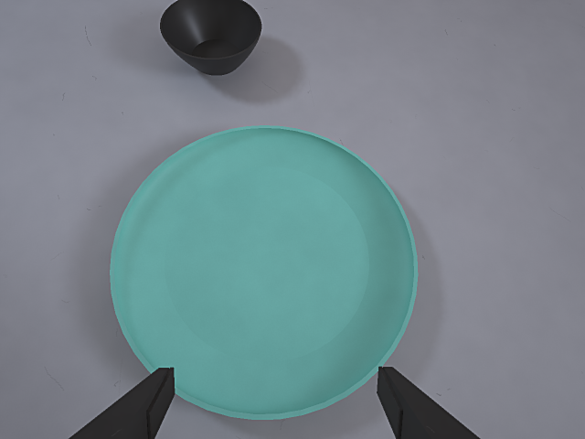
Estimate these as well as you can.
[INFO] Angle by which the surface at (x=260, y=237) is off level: 0°
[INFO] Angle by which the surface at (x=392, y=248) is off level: 24°
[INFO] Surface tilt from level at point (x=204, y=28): 55°
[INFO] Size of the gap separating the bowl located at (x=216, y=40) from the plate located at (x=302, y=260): 6.7 cm
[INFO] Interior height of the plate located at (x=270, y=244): 1.6 cm
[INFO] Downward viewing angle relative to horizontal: 65°
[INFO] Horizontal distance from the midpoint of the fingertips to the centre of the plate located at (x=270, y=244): 8.9 cm
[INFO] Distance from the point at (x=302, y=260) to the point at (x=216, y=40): 26.3 cm
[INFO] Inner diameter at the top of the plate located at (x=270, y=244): 22.1 cm
